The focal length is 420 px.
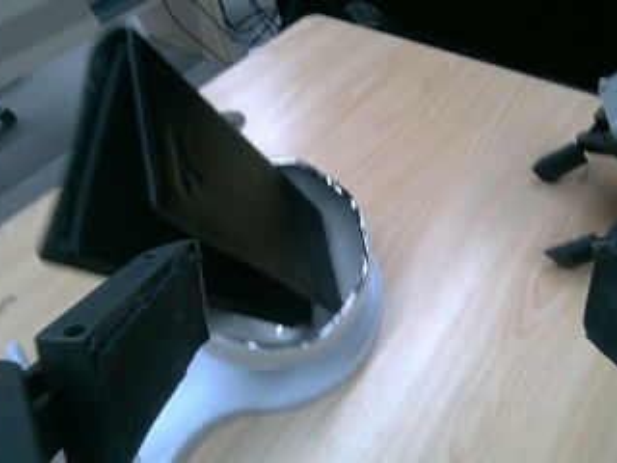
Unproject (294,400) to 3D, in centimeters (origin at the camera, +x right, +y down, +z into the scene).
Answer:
(-0.9, 11.1, 27.6)

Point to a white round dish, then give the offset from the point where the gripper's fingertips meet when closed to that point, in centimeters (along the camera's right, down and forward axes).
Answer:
[326, 338], offset (-1.0, 5.7, 13.6)

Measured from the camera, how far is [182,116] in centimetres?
17.0

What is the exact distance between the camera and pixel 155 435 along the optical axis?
28.1cm

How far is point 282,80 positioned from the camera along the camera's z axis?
52.4cm

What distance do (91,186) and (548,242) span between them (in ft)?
1.060

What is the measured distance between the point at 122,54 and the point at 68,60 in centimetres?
201.4

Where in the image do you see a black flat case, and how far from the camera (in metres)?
(209, 182), 0.172 metres

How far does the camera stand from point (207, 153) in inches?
7.02

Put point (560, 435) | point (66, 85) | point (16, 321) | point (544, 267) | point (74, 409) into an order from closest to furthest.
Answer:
point (74, 409)
point (560, 435)
point (544, 267)
point (16, 321)
point (66, 85)

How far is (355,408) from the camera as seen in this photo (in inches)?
10.93

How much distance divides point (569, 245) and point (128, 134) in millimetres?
288

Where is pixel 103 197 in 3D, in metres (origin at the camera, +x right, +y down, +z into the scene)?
(-0.069, -0.012, 0.149)

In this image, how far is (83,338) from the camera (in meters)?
0.061

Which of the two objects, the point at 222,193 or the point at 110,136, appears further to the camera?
the point at 222,193

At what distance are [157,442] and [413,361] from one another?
0.580 feet

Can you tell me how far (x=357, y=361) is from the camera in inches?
11.32

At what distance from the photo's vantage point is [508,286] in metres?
0.308
